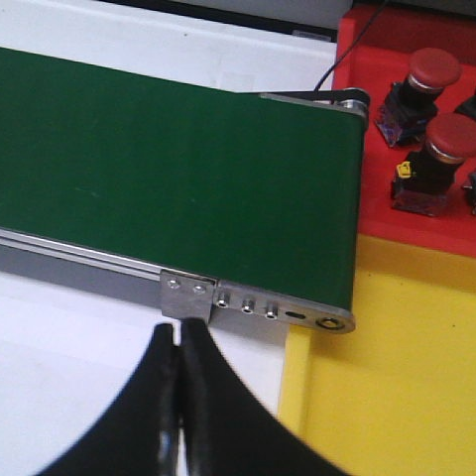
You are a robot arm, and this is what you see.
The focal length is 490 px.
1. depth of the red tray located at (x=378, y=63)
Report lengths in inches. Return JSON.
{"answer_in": 18.6}
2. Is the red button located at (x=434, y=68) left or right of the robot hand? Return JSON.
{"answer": "right"}
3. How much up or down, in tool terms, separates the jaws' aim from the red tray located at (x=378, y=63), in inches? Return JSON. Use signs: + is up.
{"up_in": 2.0}
